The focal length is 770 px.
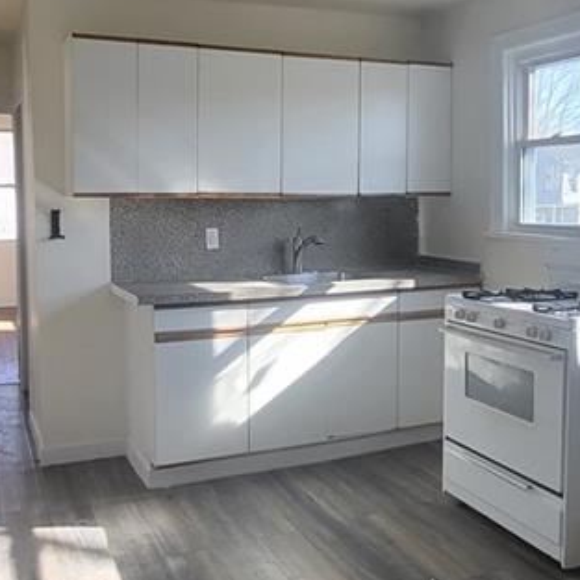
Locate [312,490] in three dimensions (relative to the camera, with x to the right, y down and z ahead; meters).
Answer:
(0.10, 0.93, 3.64)

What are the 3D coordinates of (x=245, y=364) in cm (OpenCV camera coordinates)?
(-22, 35, 371)

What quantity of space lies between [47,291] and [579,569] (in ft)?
8.87

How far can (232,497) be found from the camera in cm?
356

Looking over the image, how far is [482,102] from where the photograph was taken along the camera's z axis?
4.21 metres

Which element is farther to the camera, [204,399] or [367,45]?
[367,45]

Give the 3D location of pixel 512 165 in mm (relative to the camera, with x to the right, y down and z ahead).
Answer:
(1178, -665, 4100)

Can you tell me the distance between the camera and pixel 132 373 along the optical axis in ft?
13.0

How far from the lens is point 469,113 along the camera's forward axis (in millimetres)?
4324

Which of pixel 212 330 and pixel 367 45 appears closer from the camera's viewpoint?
pixel 212 330

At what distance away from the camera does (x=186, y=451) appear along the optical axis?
364 centimetres

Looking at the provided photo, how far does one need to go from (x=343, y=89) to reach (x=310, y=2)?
0.57m

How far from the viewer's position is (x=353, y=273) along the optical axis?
442 centimetres

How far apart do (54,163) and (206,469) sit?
5.58 ft

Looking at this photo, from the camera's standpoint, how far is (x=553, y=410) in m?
2.85

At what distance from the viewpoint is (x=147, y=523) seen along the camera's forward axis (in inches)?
130

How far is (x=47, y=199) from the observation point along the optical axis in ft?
12.6

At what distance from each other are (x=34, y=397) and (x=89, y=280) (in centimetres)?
87

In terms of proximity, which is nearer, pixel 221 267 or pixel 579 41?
pixel 579 41

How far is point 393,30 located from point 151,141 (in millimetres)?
1775

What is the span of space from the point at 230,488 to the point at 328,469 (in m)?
0.53
